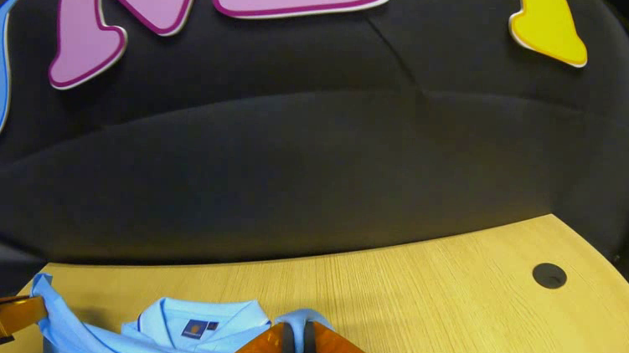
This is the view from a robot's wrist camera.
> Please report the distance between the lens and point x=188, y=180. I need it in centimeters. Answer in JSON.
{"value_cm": 26.1}
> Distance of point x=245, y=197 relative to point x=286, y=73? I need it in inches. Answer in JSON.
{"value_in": 6.0}
